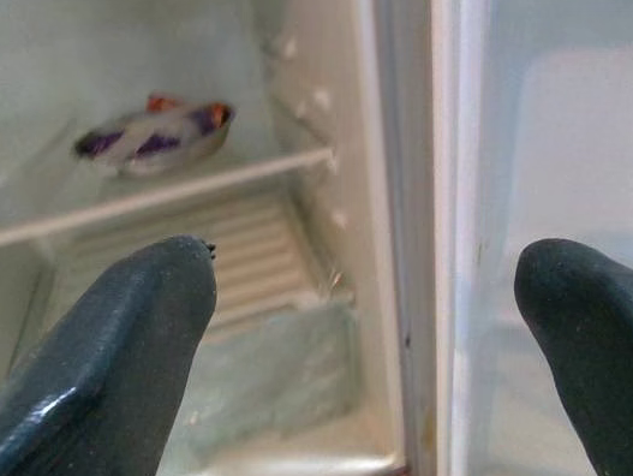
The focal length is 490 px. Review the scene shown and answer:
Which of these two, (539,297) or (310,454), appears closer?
(539,297)

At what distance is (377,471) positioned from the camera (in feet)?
2.074

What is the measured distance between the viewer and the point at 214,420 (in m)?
0.616

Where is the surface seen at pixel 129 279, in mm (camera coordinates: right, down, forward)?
(-28, 6, 75)

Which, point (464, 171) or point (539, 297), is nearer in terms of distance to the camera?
point (539, 297)

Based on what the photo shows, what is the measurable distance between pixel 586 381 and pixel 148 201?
421 mm

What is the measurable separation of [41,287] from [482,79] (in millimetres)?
602

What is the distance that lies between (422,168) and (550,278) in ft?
0.883

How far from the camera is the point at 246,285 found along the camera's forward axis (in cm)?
57.0

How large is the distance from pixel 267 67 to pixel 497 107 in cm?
44.5

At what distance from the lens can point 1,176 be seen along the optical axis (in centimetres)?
41.5

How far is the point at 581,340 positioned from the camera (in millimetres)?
79

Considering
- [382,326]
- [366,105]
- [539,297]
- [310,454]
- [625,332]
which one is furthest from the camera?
[310,454]

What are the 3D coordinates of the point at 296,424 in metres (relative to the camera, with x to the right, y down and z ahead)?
(-0.027, 0.253, 0.671)

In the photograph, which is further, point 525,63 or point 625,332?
point 525,63

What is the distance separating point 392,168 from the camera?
0.365 m

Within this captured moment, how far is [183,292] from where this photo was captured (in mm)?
84

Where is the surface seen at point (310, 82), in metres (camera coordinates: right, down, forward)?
(-0.006, -0.151, 0.478)

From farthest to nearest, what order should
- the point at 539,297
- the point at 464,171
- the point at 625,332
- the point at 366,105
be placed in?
1. the point at 366,105
2. the point at 464,171
3. the point at 539,297
4. the point at 625,332

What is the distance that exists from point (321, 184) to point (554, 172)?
0.960 feet

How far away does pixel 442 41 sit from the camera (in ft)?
0.740

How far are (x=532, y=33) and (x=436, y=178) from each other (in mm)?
88

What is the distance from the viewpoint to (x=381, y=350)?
1.768ft
